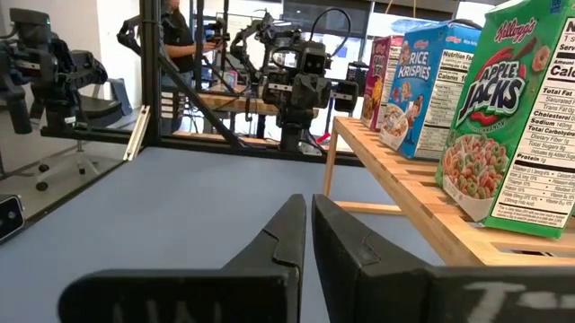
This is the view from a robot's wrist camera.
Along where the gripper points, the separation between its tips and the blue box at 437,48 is 21.7 cm.
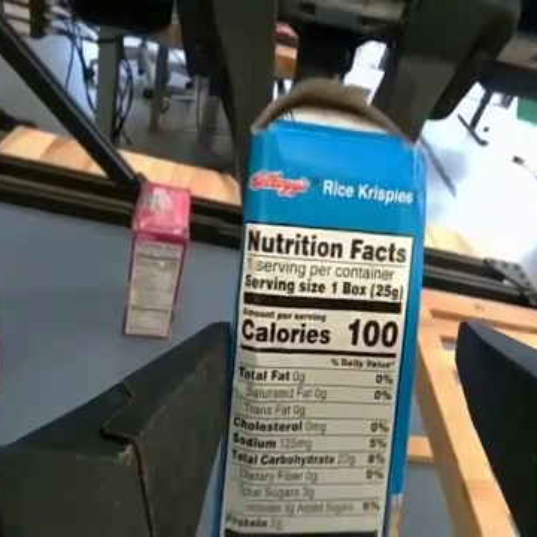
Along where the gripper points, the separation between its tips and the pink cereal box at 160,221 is 27.0 cm.
